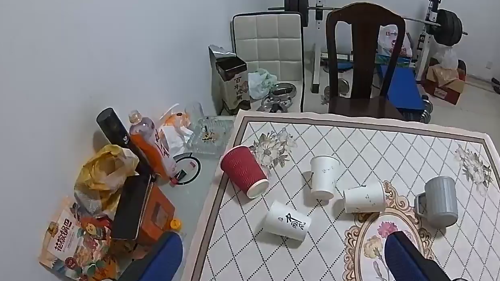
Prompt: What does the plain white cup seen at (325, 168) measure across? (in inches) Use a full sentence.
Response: The plain white cup seen at (325, 168) has a width of 2.4 in.

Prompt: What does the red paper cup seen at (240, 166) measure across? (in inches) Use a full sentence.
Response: The red paper cup seen at (240, 166) has a width of 2.9 in.

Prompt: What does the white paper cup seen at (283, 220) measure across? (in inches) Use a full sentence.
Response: The white paper cup seen at (283, 220) has a width of 2.4 in.

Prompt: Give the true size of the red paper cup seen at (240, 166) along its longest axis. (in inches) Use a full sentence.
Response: The longest measurement of the red paper cup seen at (240, 166) is around 5.0 in.

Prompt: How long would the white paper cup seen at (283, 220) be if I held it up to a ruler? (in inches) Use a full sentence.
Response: Taking its longest dimension, the white paper cup seen at (283, 220) measures about 3.5 in.

